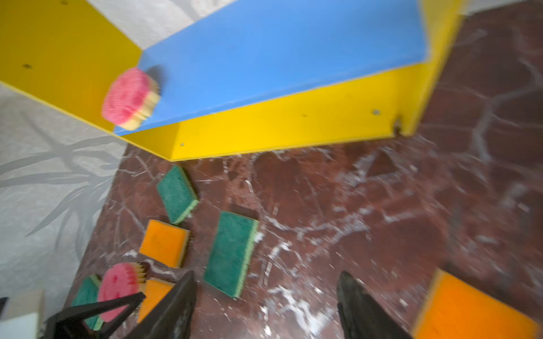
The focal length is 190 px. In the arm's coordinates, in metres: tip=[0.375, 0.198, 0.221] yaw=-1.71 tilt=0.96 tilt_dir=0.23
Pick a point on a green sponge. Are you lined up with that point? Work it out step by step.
Green sponge: at (225, 273)
Spot straight below the gripper: (331, 264)
Error right in the image ~ -0.168 m
Error up in the image ~ -0.011 m
Image right, in the arm's axes = (cos(yaw), sin(yaw)) = (cos(-1.71), sin(-1.71)) = (-0.139, -0.990)
Image up, in the arm's axes = (-sin(yaw), cos(yaw)) = (0.990, -0.139)
Move = error right * image right + error up * image up = -0.168 * (-0.139, -0.990) + (-0.011) * (0.990, -0.139) = (0.012, 0.168) m
Goal = tip + move = (0.375, 0.198) + (0.012, 0.168) = (0.387, 0.366) m
Distance to move = sqrt(0.012**2 + 0.168**2) = 0.168 m
Lined up (within 0.02 m)? 0.168 >= 0.02, so no
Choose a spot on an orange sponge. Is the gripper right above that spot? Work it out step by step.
Orange sponge: at (167, 238)
Spot straight below the gripper: (331, 264)
Error right in the image ~ -0.322 m
Error up in the image ~ 0.048 m
Image right, in the arm's axes = (cos(yaw), sin(yaw)) = (cos(-1.71), sin(-1.71)) = (-0.139, -0.990)
Image up, in the arm's axes = (-sin(yaw), cos(yaw)) = (0.990, -0.139)
Move = error right * image right + error up * image up = -0.322 * (-0.139, -0.990) + 0.048 * (0.990, -0.139) = (0.092, 0.312) m
Goal = tip + move = (0.375, 0.198) + (0.092, 0.312) = (0.467, 0.510) m
Distance to move = sqrt(0.092**2 + 0.312**2) = 0.325 m
Lined up (within 0.02 m)? 0.325 >= 0.02, so no
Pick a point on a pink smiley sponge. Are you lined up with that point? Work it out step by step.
Pink smiley sponge: at (133, 97)
Spot straight below the gripper: (331, 264)
Error right in the image ~ -0.246 m
Error up in the image ~ 0.236 m
Image right, in the arm's axes = (cos(yaw), sin(yaw)) = (cos(-1.71), sin(-1.71)) = (-0.139, -0.990)
Image up, in the arm's axes = (-sin(yaw), cos(yaw)) = (0.990, -0.139)
Move = error right * image right + error up * image up = -0.246 * (-0.139, -0.990) + 0.236 * (0.990, -0.139) = (0.268, 0.211) m
Goal = tip + move = (0.375, 0.198) + (0.268, 0.211) = (0.643, 0.409) m
Distance to move = sqrt(0.268**2 + 0.211**2) = 0.341 m
Lined up (within 0.02 m)? 0.341 >= 0.02, so no
